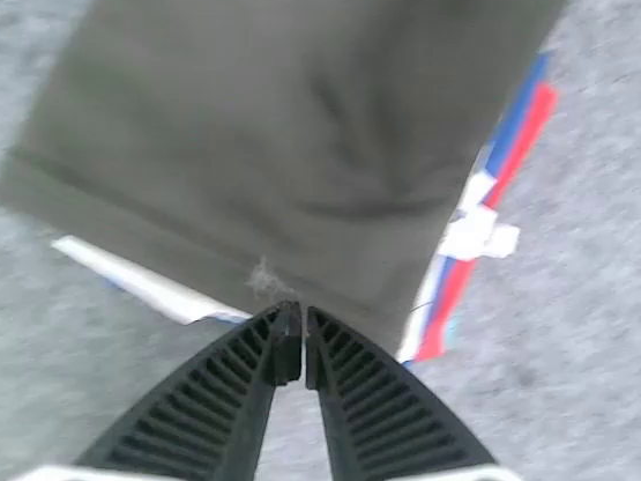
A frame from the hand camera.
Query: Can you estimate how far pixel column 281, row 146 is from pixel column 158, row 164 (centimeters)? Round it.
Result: About 5 centimeters.
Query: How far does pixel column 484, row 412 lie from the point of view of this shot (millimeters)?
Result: About 306 millimeters.
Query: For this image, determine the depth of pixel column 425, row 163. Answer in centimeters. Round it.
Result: About 25 centimeters.
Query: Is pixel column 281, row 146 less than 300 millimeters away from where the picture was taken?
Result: Yep.
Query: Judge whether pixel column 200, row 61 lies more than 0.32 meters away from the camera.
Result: Nope.
